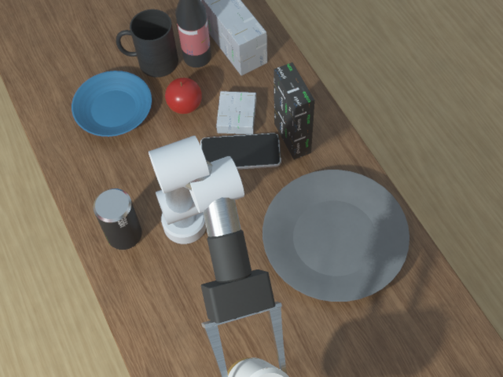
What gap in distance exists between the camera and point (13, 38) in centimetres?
163.5

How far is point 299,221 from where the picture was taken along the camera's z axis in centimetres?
139.3

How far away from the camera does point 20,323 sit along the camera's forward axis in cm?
206.3

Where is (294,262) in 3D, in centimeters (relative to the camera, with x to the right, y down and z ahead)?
(7.7, 13.3, 134.8)

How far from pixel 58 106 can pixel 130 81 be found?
0.509 feet

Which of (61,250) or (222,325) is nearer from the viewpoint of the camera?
(222,325)

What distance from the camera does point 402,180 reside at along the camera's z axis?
2.24 m

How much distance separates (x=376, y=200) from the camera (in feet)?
4.58

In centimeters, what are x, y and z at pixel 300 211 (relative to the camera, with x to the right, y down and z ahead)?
(9.2, 4.3, 140.1)

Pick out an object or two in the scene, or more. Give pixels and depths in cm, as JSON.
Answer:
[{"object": "mug", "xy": [152, 52], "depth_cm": 150.0}, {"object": "can", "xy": [118, 218], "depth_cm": 127.7}]

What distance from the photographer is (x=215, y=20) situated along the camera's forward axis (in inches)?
60.54

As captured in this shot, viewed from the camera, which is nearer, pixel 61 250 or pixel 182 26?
pixel 182 26

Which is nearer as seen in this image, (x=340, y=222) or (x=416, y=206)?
(x=340, y=222)

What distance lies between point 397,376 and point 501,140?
4.128 ft

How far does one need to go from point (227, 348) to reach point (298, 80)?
484 millimetres

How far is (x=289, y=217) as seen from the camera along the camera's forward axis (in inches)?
54.82

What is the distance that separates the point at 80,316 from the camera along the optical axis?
206.7cm

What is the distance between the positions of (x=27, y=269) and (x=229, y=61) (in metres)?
0.95
